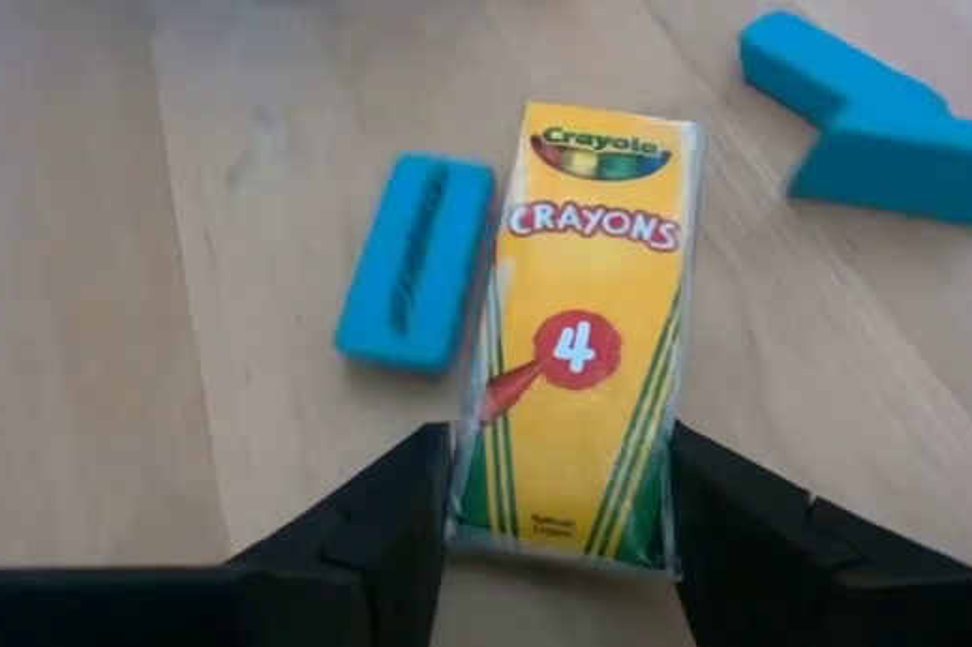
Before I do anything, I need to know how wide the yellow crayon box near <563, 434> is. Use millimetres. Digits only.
35
